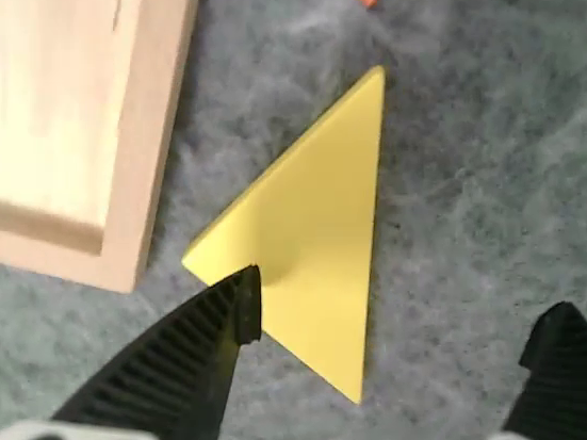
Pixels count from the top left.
Prompt: Distance between the spot at (47,409) and the spot at (225,289) please
(Unit: cm) No need to be exact.
Response: 10 cm

Prompt: Distance between the spot at (277,88) and the spot at (144,54) please
(Unit: cm) No need to be exact.
Response: 3 cm

Prompt: Distance between the spot at (79,180) and the spot at (188,129) please
(Unit: cm) No need to be exact.
Response: 3 cm

Prompt: Camera-to-spot at (225,289) range? (Unit: cm) No need to be exact.
Response: 11 cm

Prompt: how much deeper in the frame is the spot at (47,409) than the spot at (144,54)
(Unit: cm) No need to be exact.
Response: 6 cm

Prompt: What's the range from the camera to the spot at (23,352)? (Unit: cm) No need to be exact.
Response: 15 cm

Prompt: How far away from the viewer does the spot at (277,88) sit? (Unit: cm) No need to be exact.
Response: 12 cm

Prompt: Guess how far the spot at (188,129) is from the lens. (Unit: cm) No need to be exact.
Response: 12 cm

